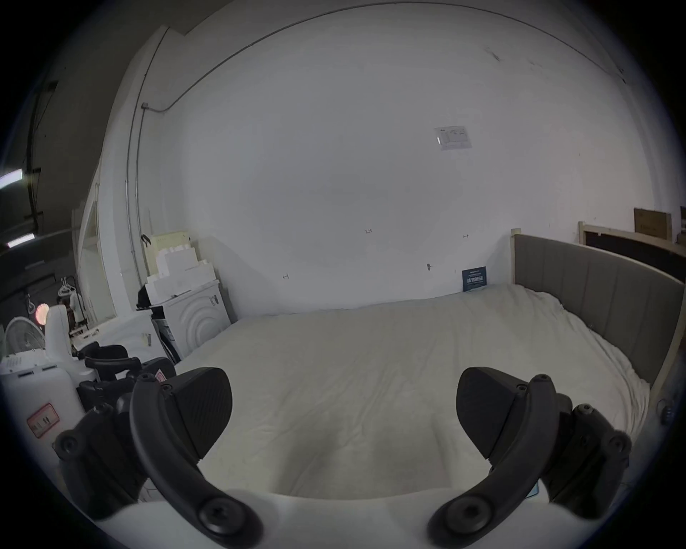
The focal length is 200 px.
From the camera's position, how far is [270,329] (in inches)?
45.72

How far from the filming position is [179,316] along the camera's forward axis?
1039mm

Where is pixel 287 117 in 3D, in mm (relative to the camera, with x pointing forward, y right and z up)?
(1149, -399, 1141)

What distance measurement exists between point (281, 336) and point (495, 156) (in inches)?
68.13

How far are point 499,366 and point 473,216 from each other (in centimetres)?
94.0

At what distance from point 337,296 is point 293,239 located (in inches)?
19.57

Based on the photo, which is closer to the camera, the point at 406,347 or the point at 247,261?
the point at 406,347

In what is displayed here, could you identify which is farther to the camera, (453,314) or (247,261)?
(247,261)

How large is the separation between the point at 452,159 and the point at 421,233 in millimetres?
524

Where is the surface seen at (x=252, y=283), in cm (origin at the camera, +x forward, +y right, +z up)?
(152.1, -72.6, -6.8)

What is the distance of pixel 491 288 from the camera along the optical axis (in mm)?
1049

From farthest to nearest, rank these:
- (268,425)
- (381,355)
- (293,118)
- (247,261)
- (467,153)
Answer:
(247,261)
(293,118)
(467,153)
(381,355)
(268,425)

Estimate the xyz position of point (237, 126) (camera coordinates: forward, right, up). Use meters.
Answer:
(1.238, -0.874, 1.231)

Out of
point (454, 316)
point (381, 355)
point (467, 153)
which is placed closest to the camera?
point (381, 355)

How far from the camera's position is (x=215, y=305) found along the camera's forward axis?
1392 millimetres

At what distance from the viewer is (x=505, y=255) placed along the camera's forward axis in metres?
1.06

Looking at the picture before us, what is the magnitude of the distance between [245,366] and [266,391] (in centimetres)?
24.3

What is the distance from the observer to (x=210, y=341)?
109.0cm

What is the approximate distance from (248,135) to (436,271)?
172.0cm

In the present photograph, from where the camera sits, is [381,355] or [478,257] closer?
[381,355]

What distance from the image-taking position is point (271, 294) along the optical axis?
150.2 cm

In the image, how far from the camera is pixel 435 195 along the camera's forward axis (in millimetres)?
1093

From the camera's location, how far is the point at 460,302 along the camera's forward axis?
979 millimetres
